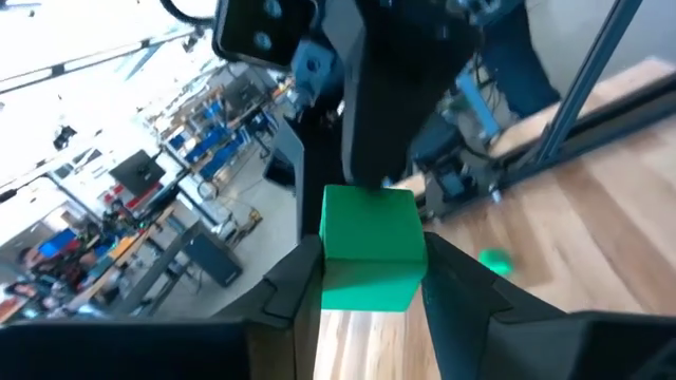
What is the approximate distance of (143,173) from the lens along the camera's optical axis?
3.972 meters

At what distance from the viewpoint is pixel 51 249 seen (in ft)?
11.637

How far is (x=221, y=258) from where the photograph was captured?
334.3cm

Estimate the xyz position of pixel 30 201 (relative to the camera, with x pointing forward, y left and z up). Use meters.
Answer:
(3.732, 3.416, -0.091)

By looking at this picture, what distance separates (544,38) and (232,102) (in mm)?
4052

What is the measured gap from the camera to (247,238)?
407.7 cm

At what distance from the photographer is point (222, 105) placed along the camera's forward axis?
5038 millimetres

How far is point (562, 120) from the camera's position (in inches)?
19.11

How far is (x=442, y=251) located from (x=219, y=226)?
462.7cm

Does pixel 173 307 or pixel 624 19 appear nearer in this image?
pixel 624 19

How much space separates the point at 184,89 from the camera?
15.721 feet

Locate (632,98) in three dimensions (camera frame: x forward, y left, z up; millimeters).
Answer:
(498, -429, 139)

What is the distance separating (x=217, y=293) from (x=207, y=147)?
231.6cm

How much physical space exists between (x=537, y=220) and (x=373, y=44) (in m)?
0.446

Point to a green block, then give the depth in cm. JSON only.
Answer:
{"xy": [369, 228], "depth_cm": 9.6}

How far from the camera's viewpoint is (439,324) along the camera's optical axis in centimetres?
8.4

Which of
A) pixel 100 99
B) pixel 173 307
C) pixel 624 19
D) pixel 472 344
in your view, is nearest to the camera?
pixel 472 344

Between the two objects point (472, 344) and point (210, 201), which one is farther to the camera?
point (210, 201)
